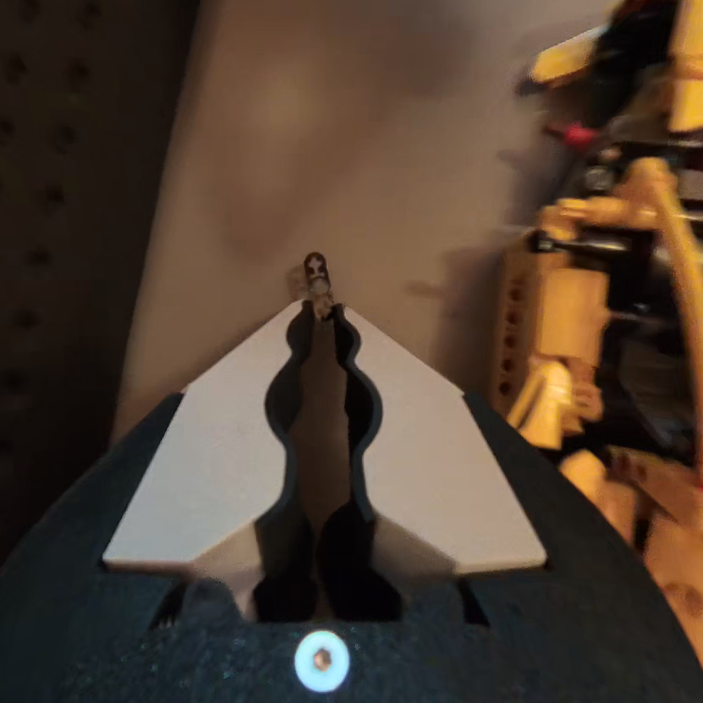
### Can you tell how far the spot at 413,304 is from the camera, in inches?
About 6.4 in.

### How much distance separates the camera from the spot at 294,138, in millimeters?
About 167 mm.

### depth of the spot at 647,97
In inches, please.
About 5.3 in.

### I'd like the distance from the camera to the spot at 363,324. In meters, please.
About 0.121 m.

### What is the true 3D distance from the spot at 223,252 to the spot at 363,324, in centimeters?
About 7.5 cm.

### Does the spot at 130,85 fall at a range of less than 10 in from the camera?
Yes.

